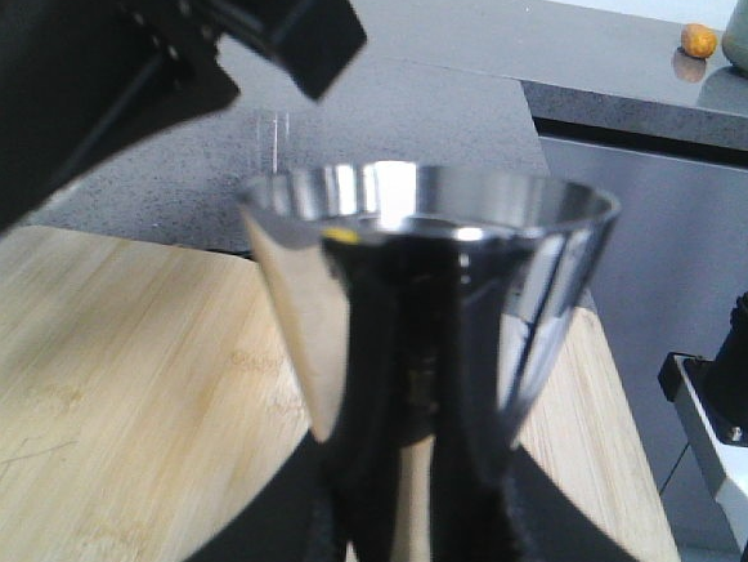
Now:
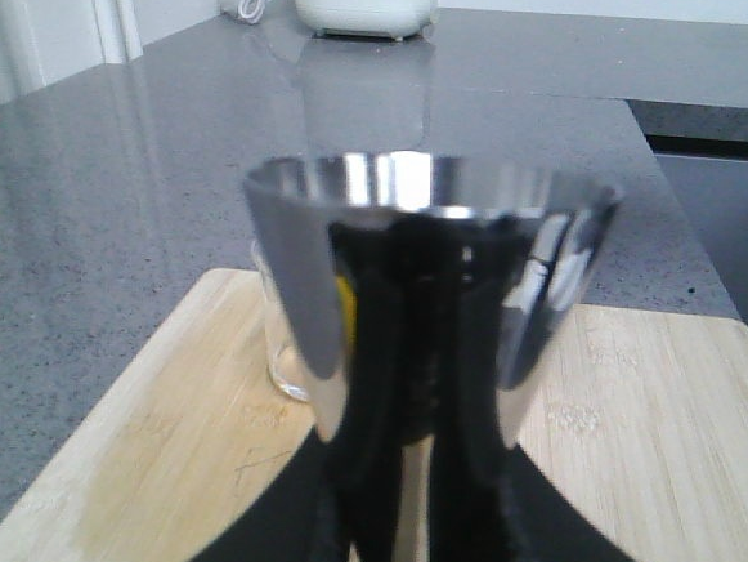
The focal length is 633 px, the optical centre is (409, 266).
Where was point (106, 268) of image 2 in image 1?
out of view
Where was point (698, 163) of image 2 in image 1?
[585, 149]
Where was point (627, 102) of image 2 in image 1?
[521, 83]
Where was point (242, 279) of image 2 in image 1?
[60, 239]
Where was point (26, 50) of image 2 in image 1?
out of view
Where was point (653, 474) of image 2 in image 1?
hidden
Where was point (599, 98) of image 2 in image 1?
[494, 76]
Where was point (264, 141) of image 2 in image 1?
hidden
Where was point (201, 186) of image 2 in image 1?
hidden
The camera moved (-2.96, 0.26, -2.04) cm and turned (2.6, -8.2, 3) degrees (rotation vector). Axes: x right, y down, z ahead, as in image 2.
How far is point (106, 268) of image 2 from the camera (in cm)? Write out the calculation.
Same point in image 1: out of view, so can't triangulate
Depth by eye ≈ 37.9 cm
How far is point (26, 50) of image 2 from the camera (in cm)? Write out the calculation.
Same point in image 1: out of view, so can't triangulate
Depth by eye ≈ 67.4 cm
